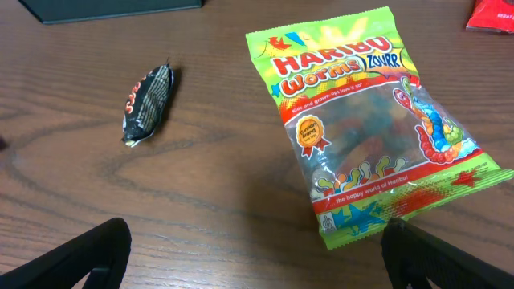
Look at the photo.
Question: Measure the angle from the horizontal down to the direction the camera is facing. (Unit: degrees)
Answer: 68

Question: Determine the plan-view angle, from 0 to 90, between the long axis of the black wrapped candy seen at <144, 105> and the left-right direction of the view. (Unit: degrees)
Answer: 77

